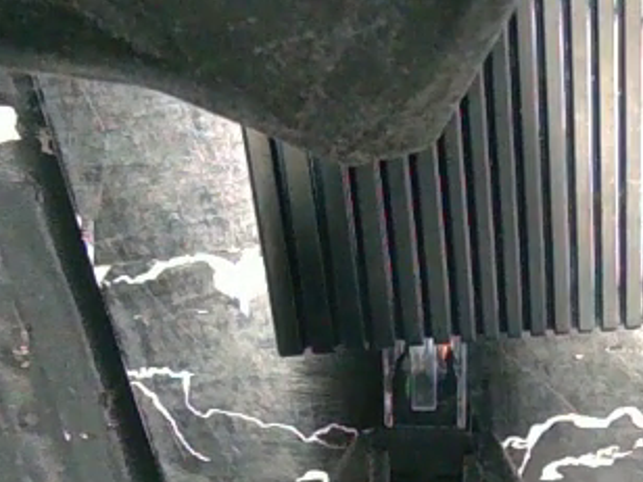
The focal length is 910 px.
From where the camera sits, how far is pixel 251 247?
14.3 centimetres

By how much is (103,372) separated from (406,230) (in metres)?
0.071

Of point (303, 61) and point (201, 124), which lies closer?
point (303, 61)

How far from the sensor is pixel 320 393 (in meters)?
0.148

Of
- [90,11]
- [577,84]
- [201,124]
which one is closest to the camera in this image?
[90,11]

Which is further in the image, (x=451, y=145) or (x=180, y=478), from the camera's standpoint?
(x=180, y=478)

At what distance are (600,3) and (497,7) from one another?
38 mm

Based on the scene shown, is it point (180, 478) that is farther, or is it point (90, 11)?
point (180, 478)

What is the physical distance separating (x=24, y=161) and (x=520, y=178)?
0.080 m

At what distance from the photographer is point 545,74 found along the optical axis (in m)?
0.101

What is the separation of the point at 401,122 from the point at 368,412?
74 mm

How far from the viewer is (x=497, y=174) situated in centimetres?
10.5

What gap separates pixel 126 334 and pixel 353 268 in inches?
2.14

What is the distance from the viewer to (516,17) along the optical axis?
0.100m

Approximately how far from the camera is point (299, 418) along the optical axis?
0.150 m

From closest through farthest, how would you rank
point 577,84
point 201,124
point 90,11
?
1. point 90,11
2. point 577,84
3. point 201,124

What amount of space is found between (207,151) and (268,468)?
5.4 centimetres

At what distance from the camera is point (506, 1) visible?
0.065 m

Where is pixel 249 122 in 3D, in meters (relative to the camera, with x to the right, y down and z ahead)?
(-0.006, -0.011, 0.088)

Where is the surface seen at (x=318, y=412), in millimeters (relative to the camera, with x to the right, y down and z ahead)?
(0, 28, 149)

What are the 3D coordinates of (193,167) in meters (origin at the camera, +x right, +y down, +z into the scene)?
(-0.018, -0.011, 0.140)

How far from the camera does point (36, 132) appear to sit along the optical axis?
146mm

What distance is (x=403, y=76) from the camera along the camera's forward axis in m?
0.076
